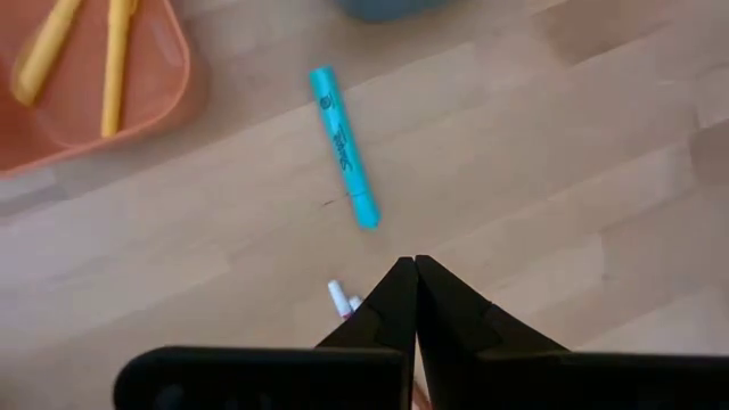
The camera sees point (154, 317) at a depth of 11 in.
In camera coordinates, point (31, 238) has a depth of 10 in.
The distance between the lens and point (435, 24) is 11 in.
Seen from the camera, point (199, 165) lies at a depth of 10 in.
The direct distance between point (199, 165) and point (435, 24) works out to 8 in.
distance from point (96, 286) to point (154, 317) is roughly 2 in
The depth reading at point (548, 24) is 11 in.
